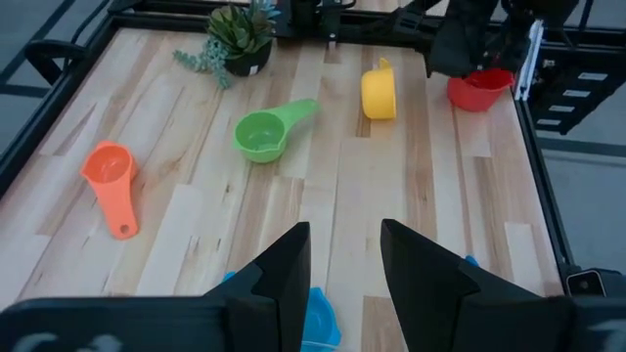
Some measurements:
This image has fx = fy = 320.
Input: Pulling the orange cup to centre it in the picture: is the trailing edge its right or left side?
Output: left
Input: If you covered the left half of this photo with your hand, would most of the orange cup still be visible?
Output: no
